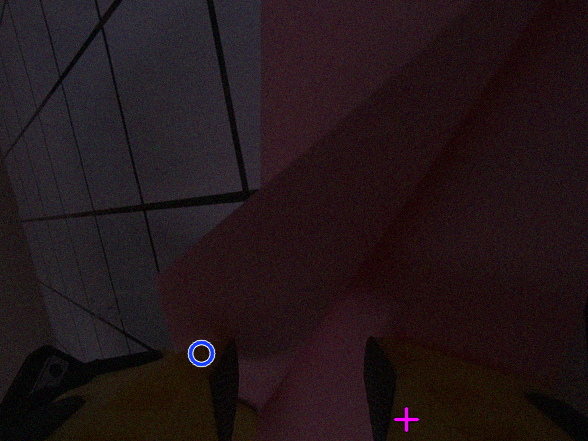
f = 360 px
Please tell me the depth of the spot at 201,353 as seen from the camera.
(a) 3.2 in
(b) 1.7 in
(a)
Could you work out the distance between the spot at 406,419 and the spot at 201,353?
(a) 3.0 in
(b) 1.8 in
(b)
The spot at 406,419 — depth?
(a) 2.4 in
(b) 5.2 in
(a)
